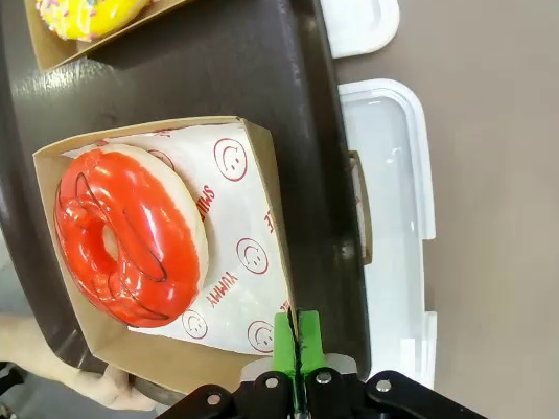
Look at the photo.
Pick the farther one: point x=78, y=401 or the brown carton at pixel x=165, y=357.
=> point x=78, y=401
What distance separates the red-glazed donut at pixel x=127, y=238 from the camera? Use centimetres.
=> 14.5 centimetres
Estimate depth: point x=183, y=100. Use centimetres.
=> 24.5 centimetres
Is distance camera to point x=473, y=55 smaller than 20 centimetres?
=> no
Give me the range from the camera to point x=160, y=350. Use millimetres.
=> 222 millimetres
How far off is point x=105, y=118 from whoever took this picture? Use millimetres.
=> 271 millimetres
